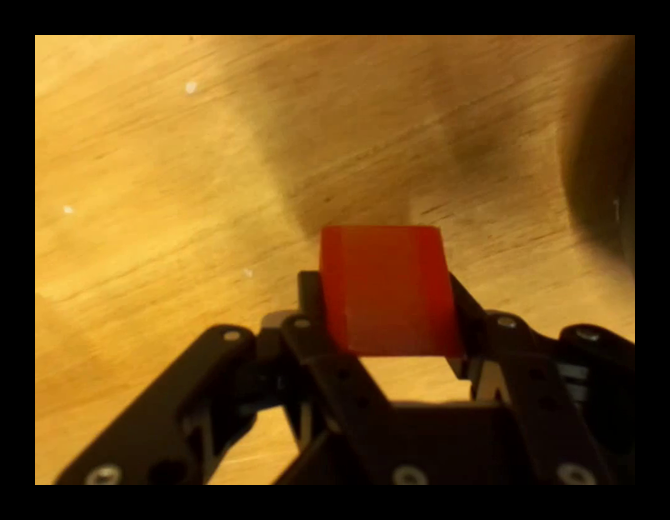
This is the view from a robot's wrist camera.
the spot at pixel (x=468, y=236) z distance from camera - 21.9 cm
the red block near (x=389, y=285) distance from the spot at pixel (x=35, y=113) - 16.4 cm
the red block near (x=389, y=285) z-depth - 14.9 cm
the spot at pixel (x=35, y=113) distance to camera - 18.5 cm
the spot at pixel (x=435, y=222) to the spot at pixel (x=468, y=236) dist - 1.8 cm
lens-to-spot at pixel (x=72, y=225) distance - 21.0 cm
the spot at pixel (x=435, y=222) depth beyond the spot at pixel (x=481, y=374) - 9.3 cm
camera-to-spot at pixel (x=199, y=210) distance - 20.8 cm
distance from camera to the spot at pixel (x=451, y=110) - 19.2 cm
